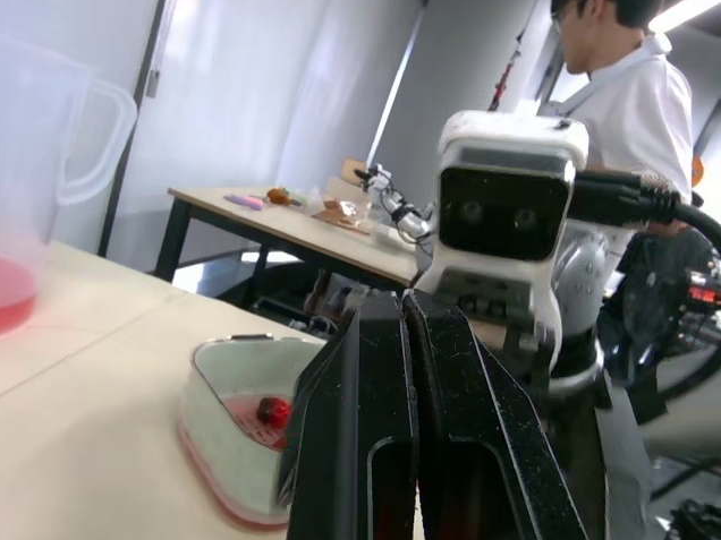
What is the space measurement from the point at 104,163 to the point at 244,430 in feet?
1.098

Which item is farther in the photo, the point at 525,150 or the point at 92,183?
the point at 92,183

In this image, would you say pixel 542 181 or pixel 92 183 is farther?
pixel 92 183

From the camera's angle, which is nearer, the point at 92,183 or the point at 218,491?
the point at 218,491

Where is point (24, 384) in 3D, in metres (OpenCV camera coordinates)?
(-0.274, 0.093, 0.360)

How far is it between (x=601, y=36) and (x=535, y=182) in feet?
3.389

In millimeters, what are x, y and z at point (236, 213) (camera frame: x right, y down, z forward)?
(-341, -155, 1235)

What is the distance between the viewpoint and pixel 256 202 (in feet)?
4.697

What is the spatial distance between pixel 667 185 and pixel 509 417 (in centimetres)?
13.2

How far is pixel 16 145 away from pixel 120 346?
0.208m

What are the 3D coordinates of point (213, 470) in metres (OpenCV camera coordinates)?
(-0.104, 0.143, 0.315)

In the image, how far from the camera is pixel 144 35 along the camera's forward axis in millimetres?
1074

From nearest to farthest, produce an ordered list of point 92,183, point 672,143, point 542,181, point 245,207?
point 542,181
point 92,183
point 672,143
point 245,207

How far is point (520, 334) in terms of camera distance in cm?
15.0

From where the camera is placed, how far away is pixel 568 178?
13.0 cm

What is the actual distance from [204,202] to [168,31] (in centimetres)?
43.5

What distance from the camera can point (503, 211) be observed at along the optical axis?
0.142m

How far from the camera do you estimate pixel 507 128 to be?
14.5cm

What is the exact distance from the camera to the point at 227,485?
0.308 m

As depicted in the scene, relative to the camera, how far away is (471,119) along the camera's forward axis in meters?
0.150

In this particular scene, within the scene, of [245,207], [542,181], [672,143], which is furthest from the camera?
[245,207]

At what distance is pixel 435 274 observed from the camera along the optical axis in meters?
0.162

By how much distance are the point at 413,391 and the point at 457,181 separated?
0.304ft
